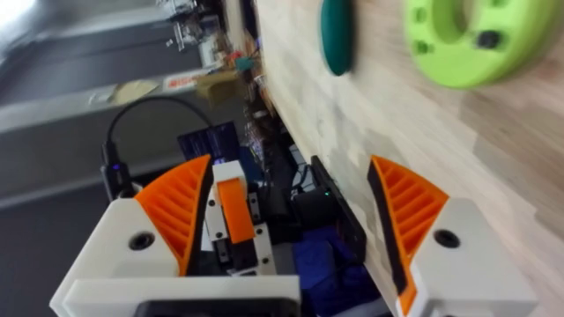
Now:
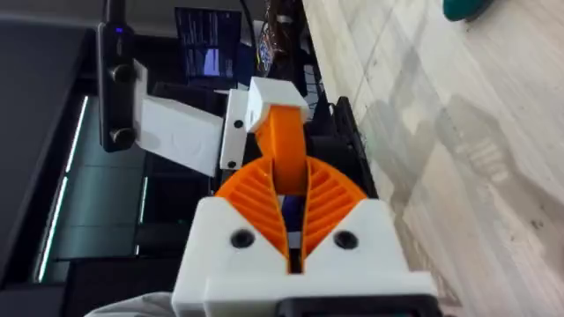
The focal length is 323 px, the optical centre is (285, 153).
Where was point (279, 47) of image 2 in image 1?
[262, 137]
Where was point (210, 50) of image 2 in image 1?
[216, 161]
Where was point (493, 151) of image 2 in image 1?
[396, 155]
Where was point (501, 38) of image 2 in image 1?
[369, 79]
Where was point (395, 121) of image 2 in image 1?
[346, 161]
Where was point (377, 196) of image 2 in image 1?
[359, 224]
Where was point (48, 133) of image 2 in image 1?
hidden
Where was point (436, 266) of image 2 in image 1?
hidden
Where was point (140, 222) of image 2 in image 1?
out of view
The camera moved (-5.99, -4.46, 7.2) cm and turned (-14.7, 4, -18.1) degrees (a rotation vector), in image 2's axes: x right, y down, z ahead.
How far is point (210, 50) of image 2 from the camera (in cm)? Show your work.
In image 1: (216, 161)
Lens distortion: small
Without the rotation = (216, 161) rotated by (14.7, -4, 18.1) degrees = (204, 50)
Parallax in x = 204 − 210 = -6 px, too small to triangulate
Estimated depth ≈ 201.5 cm
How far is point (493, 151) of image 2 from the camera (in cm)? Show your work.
In image 1: (396, 155)
Lens distortion: small
Without the rotation = (396, 155) rotated by (14.7, -4, 18.1) degrees = (380, 104)
Parallax in x = 380 − 493 = -113 px
Pixels from centre = 380 − 285 = 95 px
Depth = (focal length × move right − pixels from centre × move ahead) / parallax = (323 × (-5.99) − 95 × 7.2) / (-113) = (-1934.77 − 684) / (-113) = -2618.77 / (-113) = 23.2 cm
